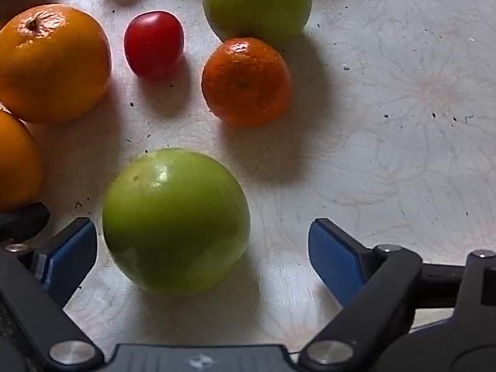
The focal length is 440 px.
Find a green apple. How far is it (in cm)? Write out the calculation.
Pixel: (175, 215)
Edges: (102, 221), (249, 221)
Size in pixels = 249 − 102 = 147 px
True size ≈ 4.6 cm
Distance from the camera = focal length × true size / size in pixels = 440 × 4.6 / 147 = 13.8 cm
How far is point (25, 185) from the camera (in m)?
0.18
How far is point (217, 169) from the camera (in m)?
0.14
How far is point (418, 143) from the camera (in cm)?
18.7
